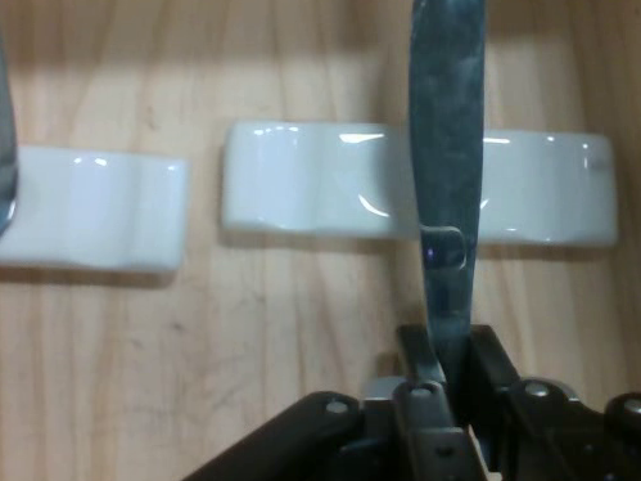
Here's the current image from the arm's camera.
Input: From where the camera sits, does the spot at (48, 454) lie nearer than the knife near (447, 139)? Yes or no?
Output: no
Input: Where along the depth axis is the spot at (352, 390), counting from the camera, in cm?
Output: 22.6
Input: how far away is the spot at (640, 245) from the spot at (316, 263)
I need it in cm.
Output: 9.8
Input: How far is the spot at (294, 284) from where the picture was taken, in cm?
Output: 23.2
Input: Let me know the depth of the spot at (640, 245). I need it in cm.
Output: 23.6
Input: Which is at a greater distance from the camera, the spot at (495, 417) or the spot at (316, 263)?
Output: spot at (316, 263)
